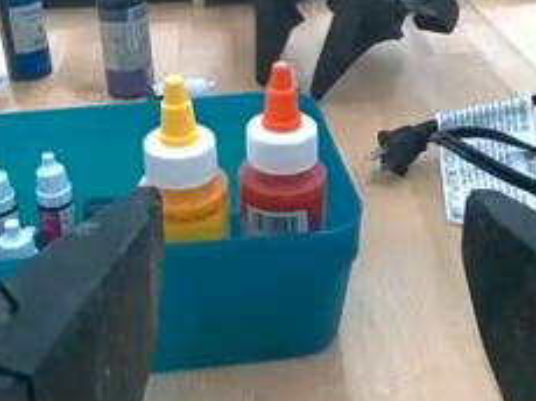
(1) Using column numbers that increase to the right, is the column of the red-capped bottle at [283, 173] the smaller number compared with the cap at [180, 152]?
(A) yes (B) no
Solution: B
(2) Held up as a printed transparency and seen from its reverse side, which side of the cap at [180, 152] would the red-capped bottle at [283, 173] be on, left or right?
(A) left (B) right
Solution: A
